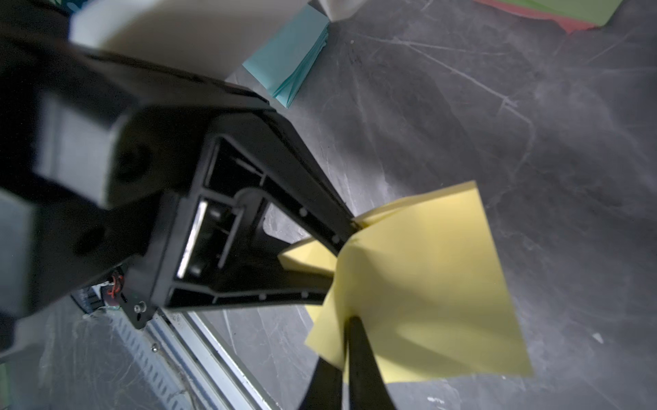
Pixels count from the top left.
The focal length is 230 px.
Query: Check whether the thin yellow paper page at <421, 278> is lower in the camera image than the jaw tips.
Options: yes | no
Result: no
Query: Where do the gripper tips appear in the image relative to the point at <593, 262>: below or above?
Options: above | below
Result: below
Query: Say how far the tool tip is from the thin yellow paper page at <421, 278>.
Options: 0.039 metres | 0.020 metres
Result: 0.039 metres
